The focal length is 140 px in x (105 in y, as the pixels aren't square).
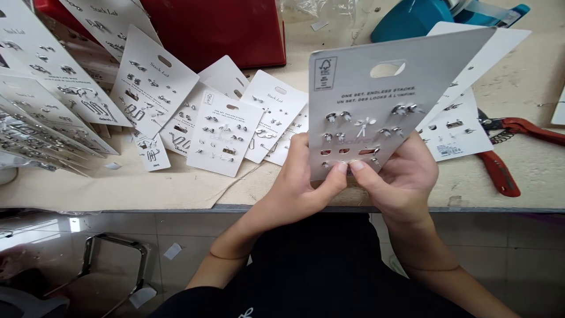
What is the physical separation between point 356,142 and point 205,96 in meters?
0.176

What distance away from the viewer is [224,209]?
0.221 m

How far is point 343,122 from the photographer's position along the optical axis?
88 mm

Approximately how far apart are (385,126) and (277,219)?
0.136m

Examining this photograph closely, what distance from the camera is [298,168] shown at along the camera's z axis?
111 millimetres

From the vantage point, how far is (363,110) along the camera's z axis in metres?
0.082

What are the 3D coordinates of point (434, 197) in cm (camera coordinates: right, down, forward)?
(20.6, 7.1, 19.4)

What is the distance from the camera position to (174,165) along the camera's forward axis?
0.220 meters

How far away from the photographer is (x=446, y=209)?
0.638 feet

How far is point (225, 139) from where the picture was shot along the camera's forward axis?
183 mm

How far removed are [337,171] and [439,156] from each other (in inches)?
5.95

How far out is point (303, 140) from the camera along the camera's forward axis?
104 millimetres

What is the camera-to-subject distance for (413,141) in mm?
104

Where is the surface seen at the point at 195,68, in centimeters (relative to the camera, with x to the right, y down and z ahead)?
(-11.1, -14.6, 17.0)

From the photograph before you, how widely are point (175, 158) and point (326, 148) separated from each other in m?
0.232

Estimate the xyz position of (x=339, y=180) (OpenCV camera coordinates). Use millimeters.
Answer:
(45, 24, 117)

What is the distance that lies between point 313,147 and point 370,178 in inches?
2.21
